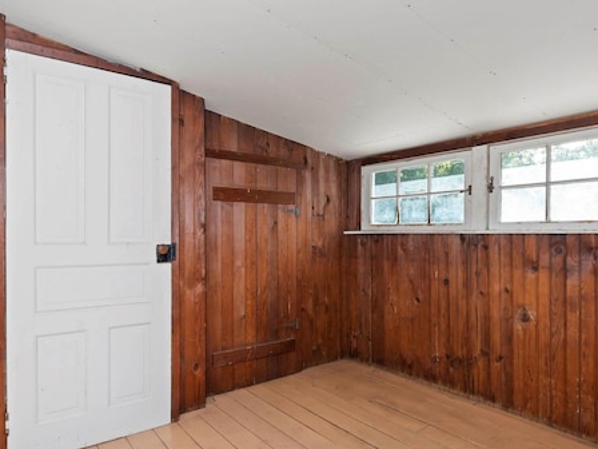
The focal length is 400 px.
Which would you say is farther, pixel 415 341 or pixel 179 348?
pixel 415 341

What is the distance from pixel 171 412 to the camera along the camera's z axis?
2.41m

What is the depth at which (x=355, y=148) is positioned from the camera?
3.46 metres

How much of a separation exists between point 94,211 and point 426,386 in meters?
2.64

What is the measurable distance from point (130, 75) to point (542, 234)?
2.64 metres

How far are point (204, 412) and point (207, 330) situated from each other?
1.78 ft

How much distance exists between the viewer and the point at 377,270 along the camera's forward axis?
3523mm

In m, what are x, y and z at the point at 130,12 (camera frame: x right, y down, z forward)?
(-0.78, -0.97, 1.86)

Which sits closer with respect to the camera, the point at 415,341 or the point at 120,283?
the point at 120,283

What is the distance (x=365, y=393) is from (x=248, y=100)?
223cm

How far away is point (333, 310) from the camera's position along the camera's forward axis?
366 centimetres

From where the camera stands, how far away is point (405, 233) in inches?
129

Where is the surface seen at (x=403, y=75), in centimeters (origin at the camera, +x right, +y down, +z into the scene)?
(54, -77, 217)

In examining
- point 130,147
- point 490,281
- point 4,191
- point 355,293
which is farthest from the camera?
point 355,293

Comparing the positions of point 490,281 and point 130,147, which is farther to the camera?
point 490,281

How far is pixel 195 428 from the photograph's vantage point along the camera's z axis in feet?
7.70

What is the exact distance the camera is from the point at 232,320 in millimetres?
2971

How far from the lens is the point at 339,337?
3.71 meters

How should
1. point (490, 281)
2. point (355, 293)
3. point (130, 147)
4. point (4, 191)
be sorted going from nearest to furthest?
point (4, 191) < point (130, 147) < point (490, 281) < point (355, 293)

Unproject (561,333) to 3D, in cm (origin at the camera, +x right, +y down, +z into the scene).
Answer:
(155, 65, 243)

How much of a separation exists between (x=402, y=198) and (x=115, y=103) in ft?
7.46

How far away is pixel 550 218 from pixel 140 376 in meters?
2.65

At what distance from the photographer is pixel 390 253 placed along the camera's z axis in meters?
3.42
